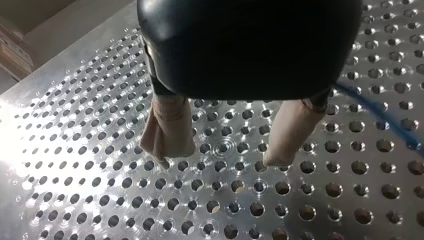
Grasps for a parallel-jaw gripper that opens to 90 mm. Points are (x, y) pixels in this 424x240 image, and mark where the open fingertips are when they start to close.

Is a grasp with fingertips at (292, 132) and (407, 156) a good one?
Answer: No

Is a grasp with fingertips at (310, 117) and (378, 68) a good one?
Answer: Yes

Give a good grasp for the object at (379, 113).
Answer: [[312, 80], [421, 130]]

